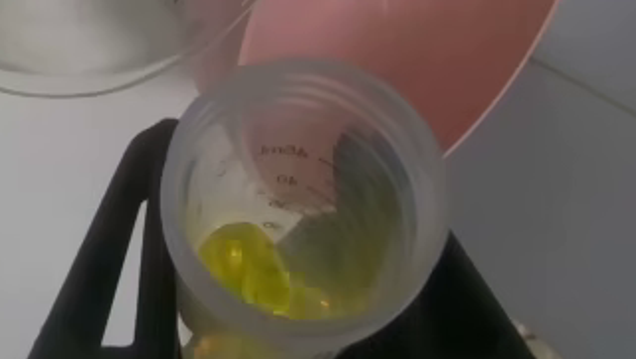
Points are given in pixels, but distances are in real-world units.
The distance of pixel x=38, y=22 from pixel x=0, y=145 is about 47 mm.
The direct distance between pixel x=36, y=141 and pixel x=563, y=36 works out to 299 mm.
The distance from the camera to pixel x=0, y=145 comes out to 213 mm.
